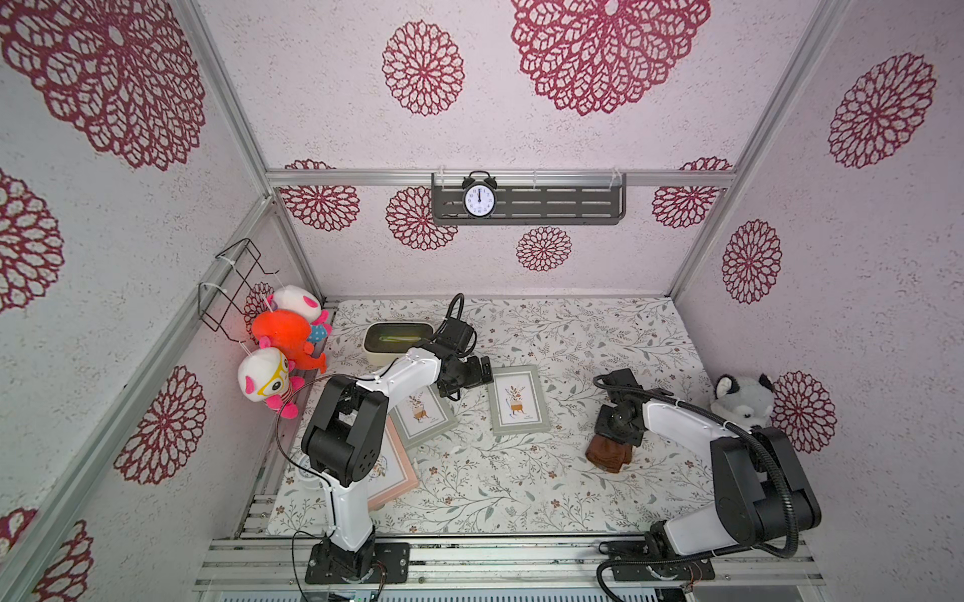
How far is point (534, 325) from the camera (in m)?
1.17
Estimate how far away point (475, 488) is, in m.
0.85
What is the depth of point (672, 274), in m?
1.21
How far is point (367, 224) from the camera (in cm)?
106.8
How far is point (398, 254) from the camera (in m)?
1.15
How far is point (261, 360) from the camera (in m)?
0.82
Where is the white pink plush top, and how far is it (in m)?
(299, 299), 0.961 m
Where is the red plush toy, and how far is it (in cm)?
(281, 329), 89.7 cm
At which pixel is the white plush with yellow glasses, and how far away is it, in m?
(264, 372), 0.818 m
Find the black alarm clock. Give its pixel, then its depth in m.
(479, 188), 0.906 m
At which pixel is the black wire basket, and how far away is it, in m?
(222, 300), 0.765 m
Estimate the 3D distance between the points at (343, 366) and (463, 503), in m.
0.51
